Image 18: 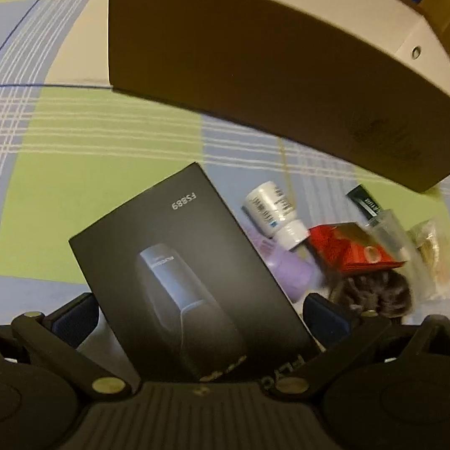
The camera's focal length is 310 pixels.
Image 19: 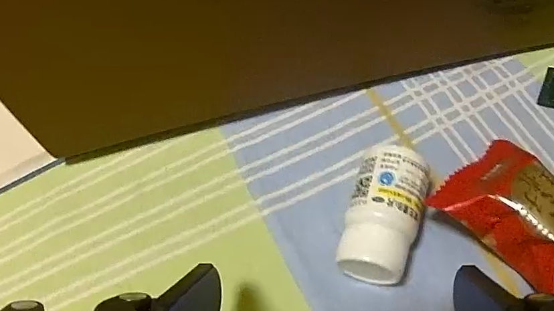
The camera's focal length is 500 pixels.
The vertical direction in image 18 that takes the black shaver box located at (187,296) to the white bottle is up.
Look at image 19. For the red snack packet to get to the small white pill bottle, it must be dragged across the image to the left.
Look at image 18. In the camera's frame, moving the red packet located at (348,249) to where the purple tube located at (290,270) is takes 3.8cm left, 1.2cm down and 0.2cm forward.
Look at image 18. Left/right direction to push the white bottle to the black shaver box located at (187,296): left.
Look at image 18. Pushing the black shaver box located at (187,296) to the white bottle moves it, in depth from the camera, farther
